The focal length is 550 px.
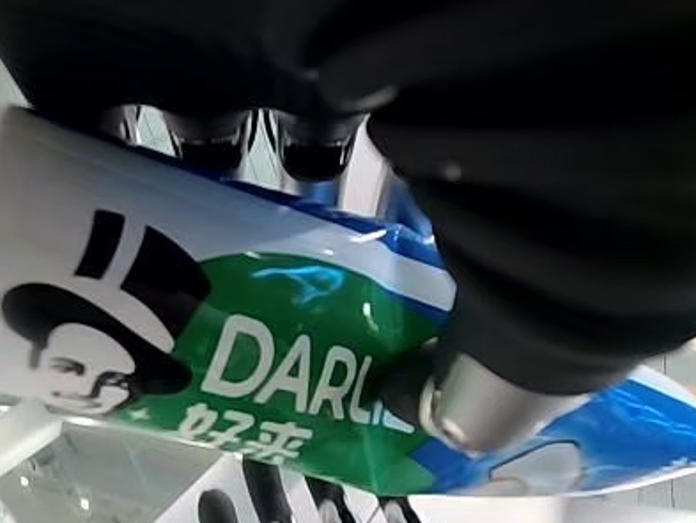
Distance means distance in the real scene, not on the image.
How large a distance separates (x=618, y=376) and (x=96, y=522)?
0.599 m

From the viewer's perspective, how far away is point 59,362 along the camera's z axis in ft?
0.265

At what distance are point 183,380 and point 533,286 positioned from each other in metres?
0.057

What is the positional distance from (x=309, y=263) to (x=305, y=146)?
28mm

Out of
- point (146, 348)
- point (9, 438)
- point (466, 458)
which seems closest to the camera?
point (146, 348)

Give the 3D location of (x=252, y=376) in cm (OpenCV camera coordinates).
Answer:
(-1.8, 2.2, 10.2)

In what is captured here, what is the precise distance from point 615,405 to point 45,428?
0.518 meters

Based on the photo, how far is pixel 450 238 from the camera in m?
0.075

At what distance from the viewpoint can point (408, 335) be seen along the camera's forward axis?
0.110m

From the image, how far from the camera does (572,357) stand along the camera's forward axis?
0.080m

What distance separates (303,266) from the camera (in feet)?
0.339

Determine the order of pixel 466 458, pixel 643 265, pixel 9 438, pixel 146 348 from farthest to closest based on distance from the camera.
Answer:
pixel 9 438
pixel 466 458
pixel 146 348
pixel 643 265

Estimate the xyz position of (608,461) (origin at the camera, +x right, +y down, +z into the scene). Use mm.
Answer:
(69, 54, 151)

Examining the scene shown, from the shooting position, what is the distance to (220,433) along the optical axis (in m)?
0.104

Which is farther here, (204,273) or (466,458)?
(466,458)

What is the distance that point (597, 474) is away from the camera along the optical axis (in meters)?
0.153

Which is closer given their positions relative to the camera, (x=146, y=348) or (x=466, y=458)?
(x=146, y=348)

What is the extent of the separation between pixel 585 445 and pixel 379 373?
0.068 metres

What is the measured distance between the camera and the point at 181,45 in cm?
7.2

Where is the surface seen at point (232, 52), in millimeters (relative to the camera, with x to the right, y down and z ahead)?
(-15, -26, 74)

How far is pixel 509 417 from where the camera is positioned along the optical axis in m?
0.100

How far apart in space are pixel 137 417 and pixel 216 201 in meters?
0.041

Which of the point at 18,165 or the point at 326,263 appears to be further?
the point at 326,263
